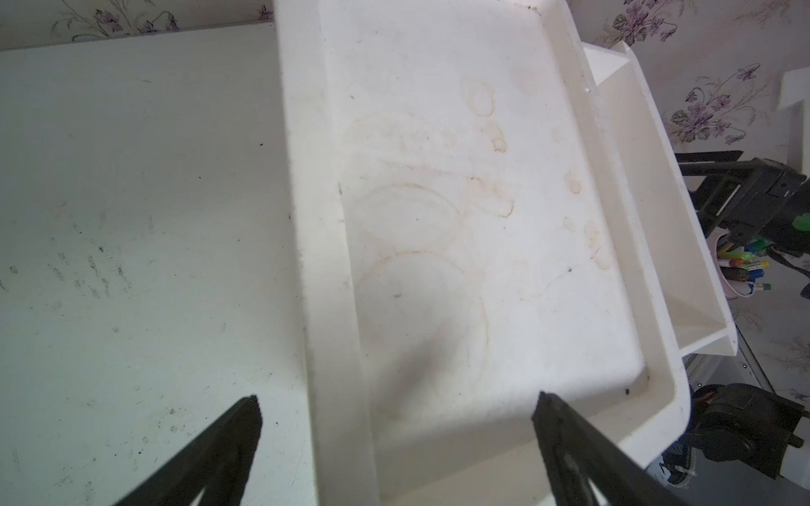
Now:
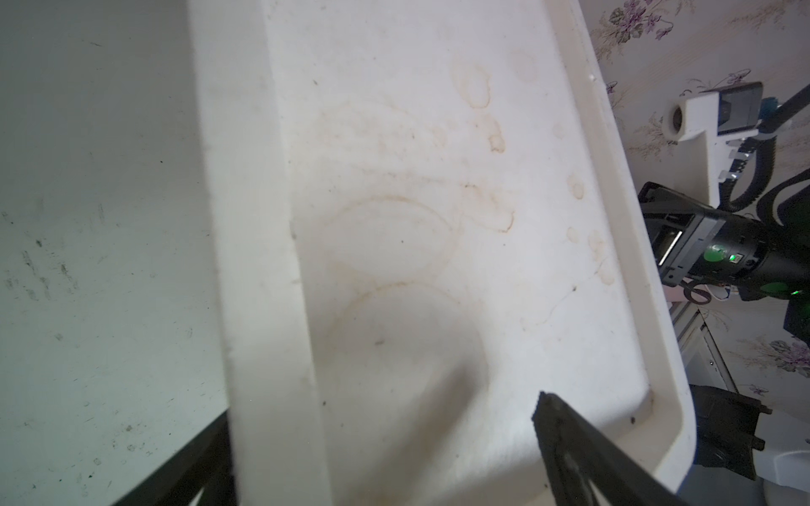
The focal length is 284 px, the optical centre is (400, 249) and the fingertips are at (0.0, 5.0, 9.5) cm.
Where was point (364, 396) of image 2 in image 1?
[384, 335]
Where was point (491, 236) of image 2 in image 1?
[493, 220]
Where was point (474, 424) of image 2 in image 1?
[475, 371]
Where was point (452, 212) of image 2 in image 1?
[460, 199]
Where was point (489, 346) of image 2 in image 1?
[490, 309]
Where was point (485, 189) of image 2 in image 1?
[488, 181]
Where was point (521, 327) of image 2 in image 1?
[518, 297]
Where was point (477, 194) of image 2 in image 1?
[481, 185]
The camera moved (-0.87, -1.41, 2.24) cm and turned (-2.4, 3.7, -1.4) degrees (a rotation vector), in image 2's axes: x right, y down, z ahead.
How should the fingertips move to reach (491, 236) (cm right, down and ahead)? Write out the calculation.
Match in image 1: (493, 220)
Lens distortion: small
Corrected for the turn = (493, 220) rotated by (2.4, -3.7, 1.4) degrees = (474, 211)
Parallax in y = 211 - 236 = -25 px
Pixels from centre = 211 - 249 = -38 px
Depth = (focal length * move down - pixels from centre * move ahead) / parallax = (284 * (-1.41) - (-38) * 2.24) / (-25) = (-400.44 - (-85.12)) / (-25) = -315.32 / (-25) = 12.6 cm
Right of the camera = (x - centre x) * depth / focal length = (491 - 400) * 12.6 / 284 = 4.0 cm
Down from the camera = (y - centre y) * depth / focal length = (236 - 249) * 12.6 / 284 = -0.6 cm
From the fingertips = (right, down, depth) - fingertips = (4.0, -0.6, 12.6) - (0.0, 5.0, 9.5) = (4.0, -5.6, 3.1) cm
Between the fingers? no
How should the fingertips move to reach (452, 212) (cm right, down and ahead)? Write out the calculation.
Match in image 1: (460, 199)
Lens distortion: small
Corrected for the turn = (460, 199) rotated by (2.4, -3.7, 1.4) degrees = (443, 189)
Parallax in y = 189 - 212 = -23 px
Pixels from centre = 189 - 249 = -60 px
Depth = (focal length * move down - pixels from centre * move ahead) / parallax = (284 * (-1.41) - (-60) * 2.24) / (-23) = (-400.44 - (-134.4)) / (-23) = -266.04 / (-23) = 11.6 cm
Right of the camera = (x - centre x) * depth / focal length = (452 - 400) * 11.6 / 284 = 2.1 cm
Down from the camera = (y - centre y) * depth / focal length = (212 - 249) * 11.6 / 284 = -1.5 cm
From the fingertips = (right, down, depth) - fingertips = (2.1, -1.5, 11.6) - (0.0, 5.0, 9.5) = (2.1, -6.5, 2.1) cm
Between the fingers? no
